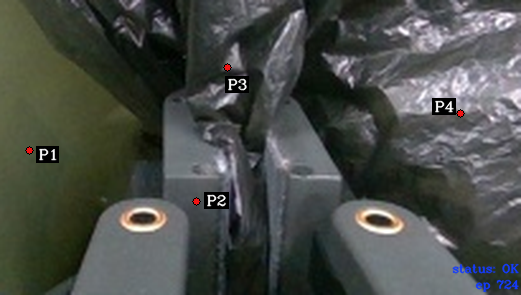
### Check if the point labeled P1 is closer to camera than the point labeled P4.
nope

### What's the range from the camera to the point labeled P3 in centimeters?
9.2

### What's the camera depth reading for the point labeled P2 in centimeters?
8.4

